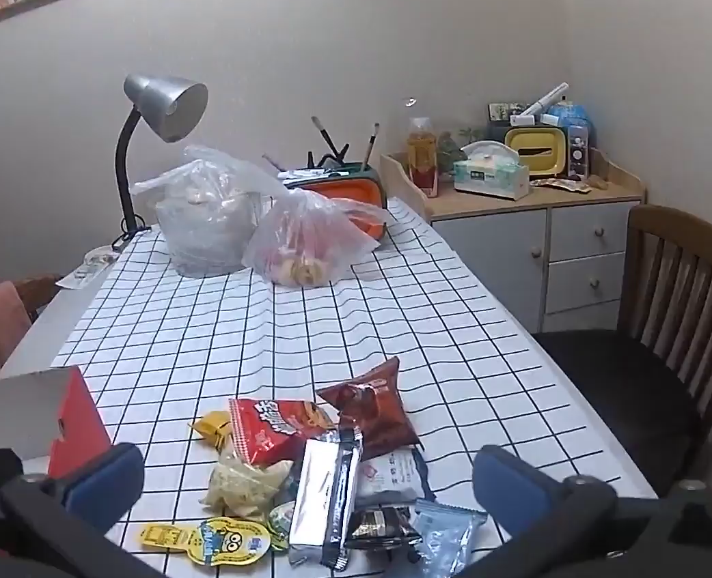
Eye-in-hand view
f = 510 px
camera to the point at (77,460) distance pls
Use a full sentence. Answer: The distance between the camera and the point at (77,460) comes out to 38.7 cm.
What's the z-distance of the point at (611,274) from the camera? Use a full sentence. Answer: The point at (611,274) appears at a camera distance of 117.8 cm.
please estimate depth for the point at (134,29)
Use a full sentence. Answer: Along the camera's viewing axis, the point at (134,29) is 105.1 cm out.
Let me know the depth of the point at (441,46). Use a full sentence. Answer: In this image, the depth of the point at (441,46) is roughly 121.5 cm.
Distance of the point at (707,527) from the lens? Use a full sentence. Answer: The range from the camera to the point at (707,527) is 6.7 cm.
